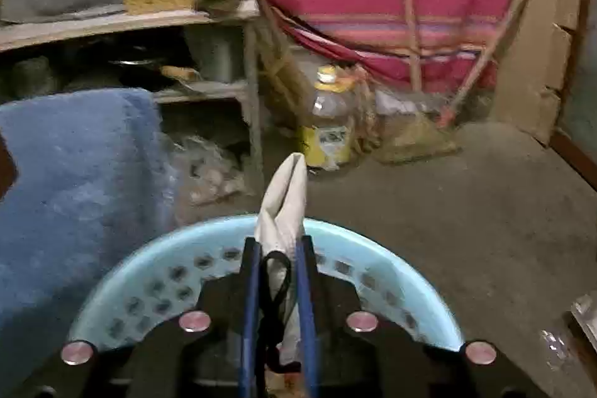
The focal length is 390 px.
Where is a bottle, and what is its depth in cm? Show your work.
Pixel: (328, 138)
Edge pixels: (324, 172), (332, 66)
Span in pixels = √((332 - 324)² + (172 - 66)²) = 106 px
Real span ≈ 32.1 cm
Distance = focal length · real span / span in pixels = 390 · 32.1 / 106 = 118.1 cm
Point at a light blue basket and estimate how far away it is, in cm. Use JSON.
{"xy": [156, 282], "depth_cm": 27.6}
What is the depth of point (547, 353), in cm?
62.7
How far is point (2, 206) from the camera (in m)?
0.316
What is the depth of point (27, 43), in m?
0.750
